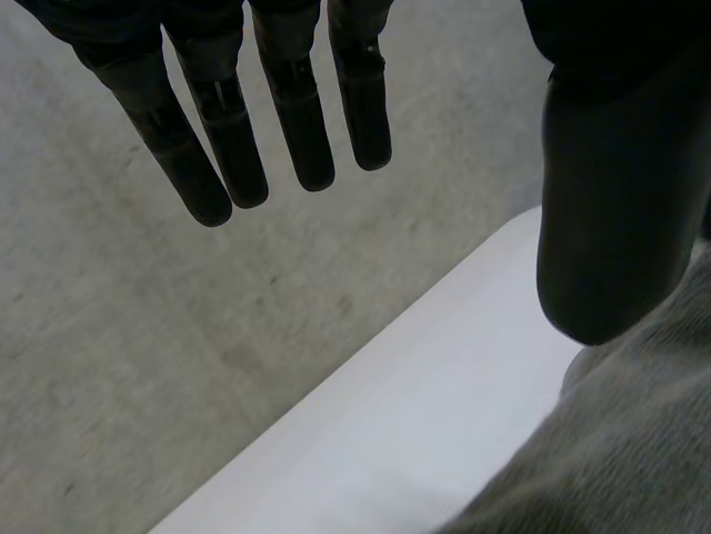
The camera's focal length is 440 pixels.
Depth of the surface at (16, 194) from the viewer?

20.5 inches.

Give me the range from the camera to the surface at (237, 296).

24.5 inches.

Estimate depth: the surface at (28, 87).

21.5 inches.

How far away does the surface at (218, 501) sit from the point where this was shot?

19.1 inches.

Hey, which is nearer the camera, the surface at (469, 171) or the surface at (13, 359)?

The surface at (13, 359).

